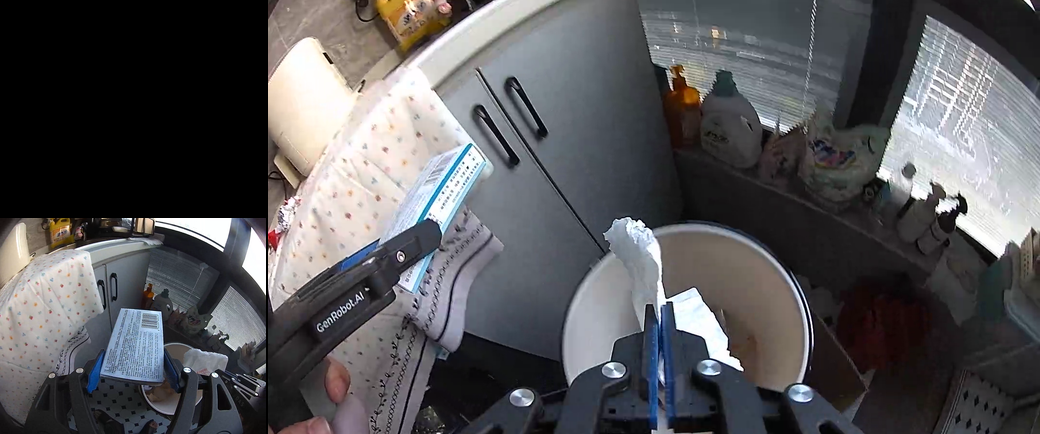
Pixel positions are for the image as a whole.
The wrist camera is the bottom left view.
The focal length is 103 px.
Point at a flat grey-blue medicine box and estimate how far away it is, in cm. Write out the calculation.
Location: (136, 346)
Edges: (108, 343), (163, 349)
Span in the image = √((163 - 108)² + (349 - 343)²) = 55 px
Actual span ≈ 6.2 cm
Distance from the camera = focal length · actual span / span in the image = 103 · 6.2 / 55 = 11.6 cm
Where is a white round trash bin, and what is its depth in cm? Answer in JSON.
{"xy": [166, 406], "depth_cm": 27.4}
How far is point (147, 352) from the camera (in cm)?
10.4
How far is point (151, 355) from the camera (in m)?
0.101
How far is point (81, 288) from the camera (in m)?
0.202
